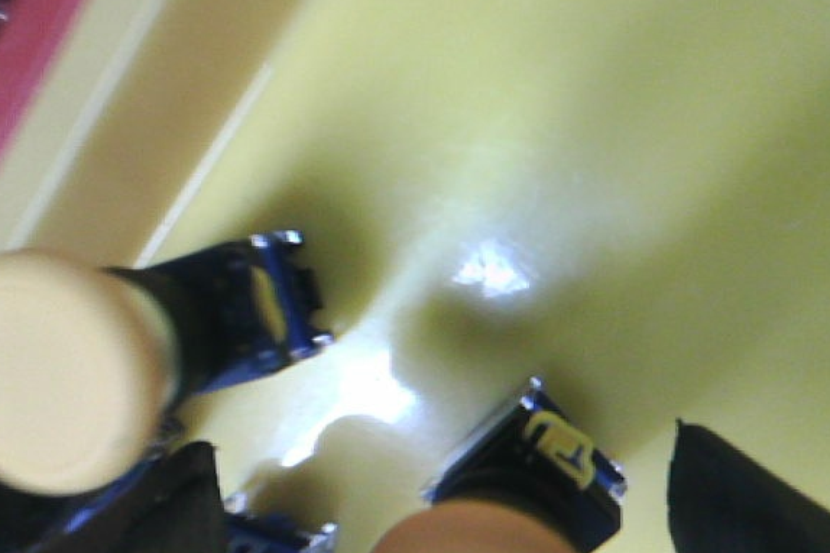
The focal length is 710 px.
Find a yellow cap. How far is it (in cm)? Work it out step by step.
Pixel: (78, 368)
Edges: (78, 264), (78, 491)
Size in pixels = 491 - 264 = 227 px
Physical size: about 3.6 cm
Depth = focal length * physical size / size in pixels = 710 * 3.6 / 227 = 11.3 cm
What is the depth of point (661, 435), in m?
0.165
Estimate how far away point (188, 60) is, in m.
0.159
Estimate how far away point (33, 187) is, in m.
0.161
